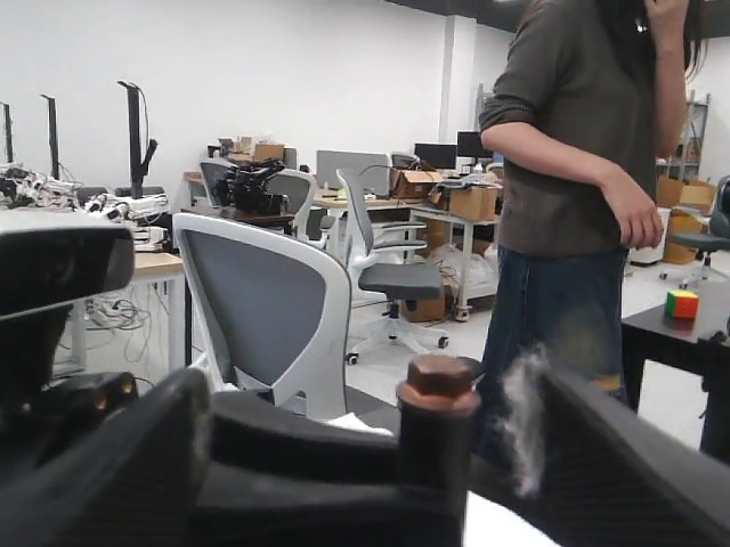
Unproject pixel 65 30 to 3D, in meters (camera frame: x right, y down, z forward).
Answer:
(-2.080, -1.506, 3.910)

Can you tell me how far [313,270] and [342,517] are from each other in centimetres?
84.8

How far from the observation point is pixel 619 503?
71mm

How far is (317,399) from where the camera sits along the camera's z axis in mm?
1080

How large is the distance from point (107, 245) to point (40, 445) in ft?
0.20

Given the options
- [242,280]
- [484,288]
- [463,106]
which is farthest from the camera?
[463,106]

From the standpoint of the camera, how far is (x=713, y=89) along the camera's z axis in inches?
229.16

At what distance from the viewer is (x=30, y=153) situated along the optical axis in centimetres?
391.6

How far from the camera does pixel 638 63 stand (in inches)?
52.01

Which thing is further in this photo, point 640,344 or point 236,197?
point 236,197

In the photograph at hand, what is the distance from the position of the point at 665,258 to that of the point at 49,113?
5.00 meters

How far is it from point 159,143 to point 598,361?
156.60 inches

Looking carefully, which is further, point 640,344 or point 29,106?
point 29,106

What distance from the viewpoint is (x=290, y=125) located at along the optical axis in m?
5.08

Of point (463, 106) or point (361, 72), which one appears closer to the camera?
point (361, 72)

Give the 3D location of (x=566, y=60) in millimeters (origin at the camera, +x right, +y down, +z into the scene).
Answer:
(463, -430, 1299)

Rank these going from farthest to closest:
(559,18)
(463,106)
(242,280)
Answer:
(463,106)
(559,18)
(242,280)

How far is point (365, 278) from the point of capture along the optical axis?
2.83 metres

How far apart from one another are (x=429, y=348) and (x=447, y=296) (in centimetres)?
60.5

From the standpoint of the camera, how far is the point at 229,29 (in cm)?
460.6

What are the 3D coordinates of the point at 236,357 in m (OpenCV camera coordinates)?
(-0.290, 0.249, 1.263)

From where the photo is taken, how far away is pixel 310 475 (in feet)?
0.51

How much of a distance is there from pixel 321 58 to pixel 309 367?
4569 millimetres
